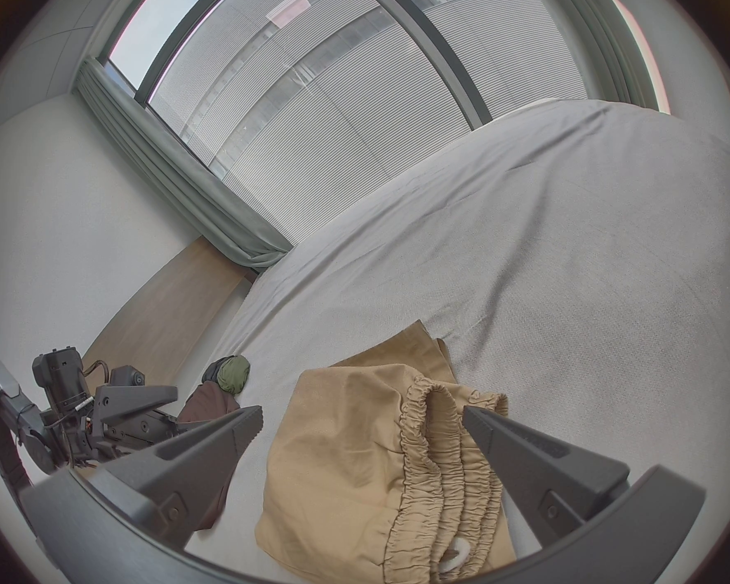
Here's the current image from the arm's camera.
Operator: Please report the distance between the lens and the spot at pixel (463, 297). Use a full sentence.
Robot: The z-distance from the camera to the spot at pixel (463, 297) is 24.2 cm.
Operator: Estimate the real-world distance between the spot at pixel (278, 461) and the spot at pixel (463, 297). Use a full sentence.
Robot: distance from the spot at pixel (278, 461) to the spot at pixel (463, 297) is roughly 27.5 cm
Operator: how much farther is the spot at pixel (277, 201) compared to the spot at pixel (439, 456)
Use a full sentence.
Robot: Relative to the spot at pixel (439, 456), the spot at pixel (277, 201) is further back by 109.1 cm.
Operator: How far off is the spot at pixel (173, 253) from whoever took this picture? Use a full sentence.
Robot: The camera depth at the spot at pixel (173, 253) is 97.4 cm.
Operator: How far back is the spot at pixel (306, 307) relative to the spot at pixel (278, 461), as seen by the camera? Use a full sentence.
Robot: Behind the spot at pixel (278, 461), at a greater camera distance, sits the spot at pixel (306, 307), by 33.8 cm.
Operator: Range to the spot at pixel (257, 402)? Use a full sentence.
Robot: In camera coordinates, the spot at pixel (257, 402) has a depth of 36.8 cm.
